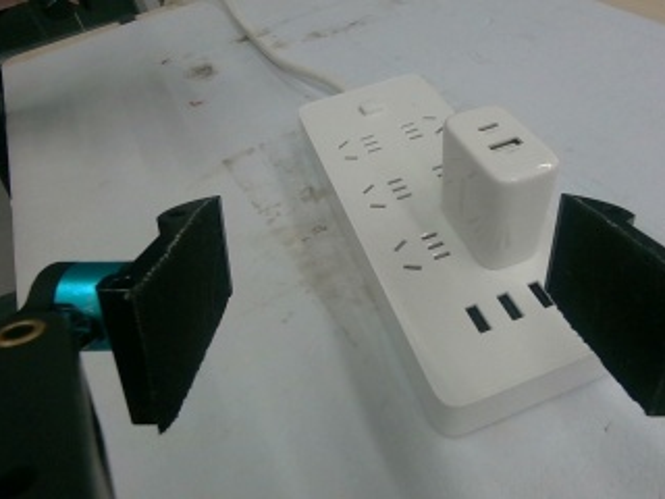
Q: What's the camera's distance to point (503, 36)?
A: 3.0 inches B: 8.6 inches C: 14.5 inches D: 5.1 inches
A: C
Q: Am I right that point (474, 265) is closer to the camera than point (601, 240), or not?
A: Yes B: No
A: B
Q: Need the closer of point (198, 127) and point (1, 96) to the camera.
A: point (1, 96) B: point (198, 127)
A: B
